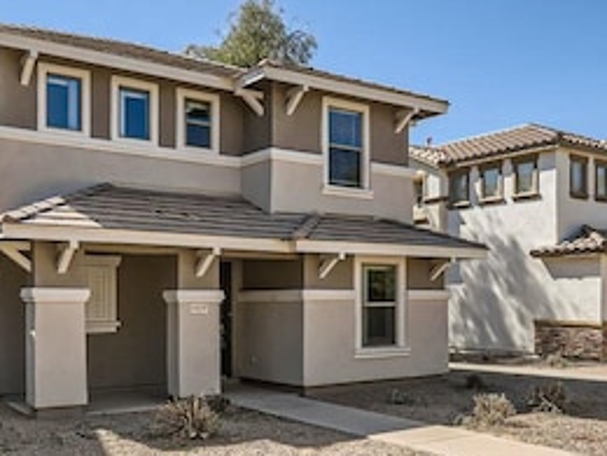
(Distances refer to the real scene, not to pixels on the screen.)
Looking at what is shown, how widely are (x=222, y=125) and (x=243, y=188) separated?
1.33 metres

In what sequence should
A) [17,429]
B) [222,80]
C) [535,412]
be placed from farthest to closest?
[222,80], [535,412], [17,429]

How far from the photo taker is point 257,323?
15.2 m

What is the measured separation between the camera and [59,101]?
13061 millimetres

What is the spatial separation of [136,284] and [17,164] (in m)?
3.39

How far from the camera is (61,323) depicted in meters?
11.4

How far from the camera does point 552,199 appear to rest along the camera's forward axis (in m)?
23.2

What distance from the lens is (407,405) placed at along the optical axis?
13.0 m

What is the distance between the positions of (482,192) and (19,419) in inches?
723

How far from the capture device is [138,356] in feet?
47.8

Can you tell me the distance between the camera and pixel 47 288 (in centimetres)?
1134

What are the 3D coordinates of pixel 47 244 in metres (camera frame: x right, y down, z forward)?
(-4.02, 0.28, 11.39)

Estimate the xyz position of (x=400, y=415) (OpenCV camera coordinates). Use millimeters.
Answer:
(1638, 3179, 12021)

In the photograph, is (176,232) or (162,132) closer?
(176,232)

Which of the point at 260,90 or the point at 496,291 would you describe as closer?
the point at 260,90

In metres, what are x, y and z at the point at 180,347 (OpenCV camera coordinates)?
(-2.17, 2.12, 12.61)

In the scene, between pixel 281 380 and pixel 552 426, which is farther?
pixel 281 380

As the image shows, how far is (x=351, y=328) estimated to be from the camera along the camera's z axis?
14.5 m

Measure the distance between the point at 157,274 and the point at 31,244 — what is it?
3.71m

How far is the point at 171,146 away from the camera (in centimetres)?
1424

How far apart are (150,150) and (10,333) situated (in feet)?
13.9

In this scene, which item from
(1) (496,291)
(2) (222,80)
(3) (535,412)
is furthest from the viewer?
(1) (496,291)

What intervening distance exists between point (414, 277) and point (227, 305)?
416 centimetres
